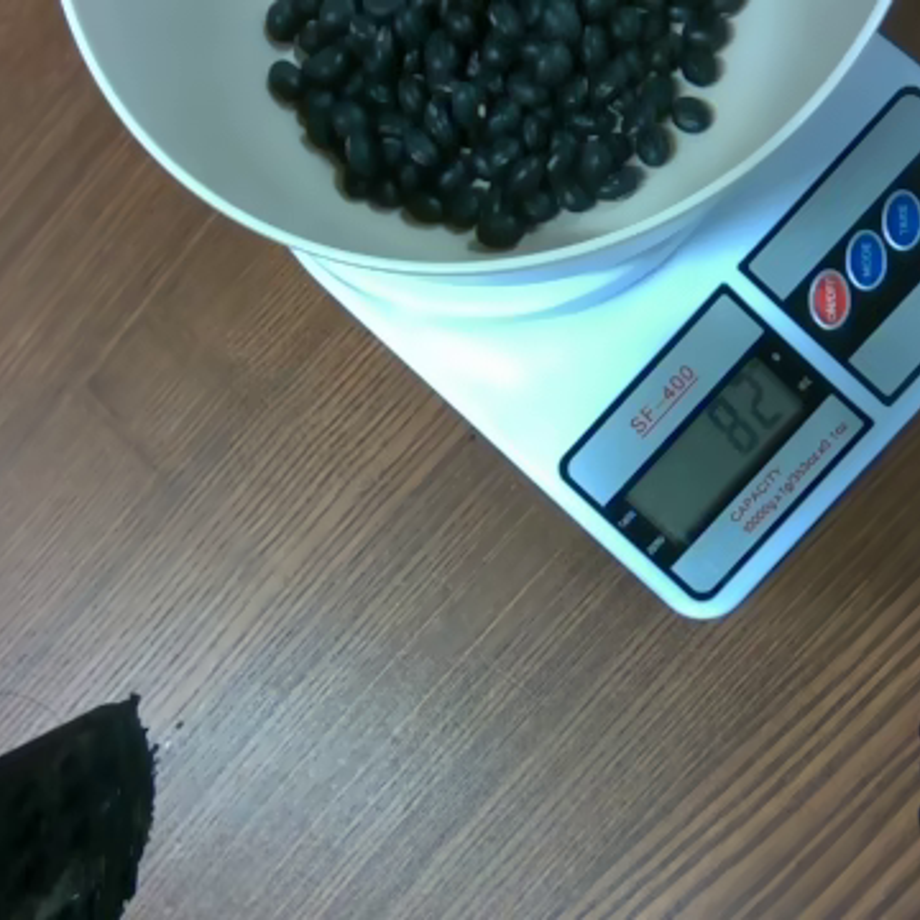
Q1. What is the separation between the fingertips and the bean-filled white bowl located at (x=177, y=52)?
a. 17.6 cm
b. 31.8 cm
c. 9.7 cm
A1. a

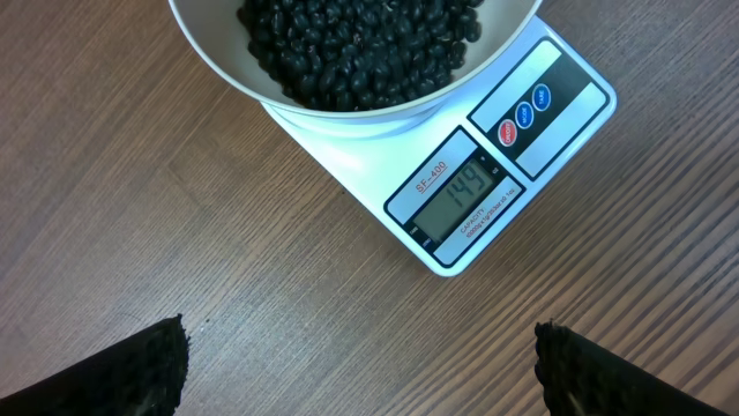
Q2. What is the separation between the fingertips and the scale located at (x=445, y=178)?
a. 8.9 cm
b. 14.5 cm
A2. b

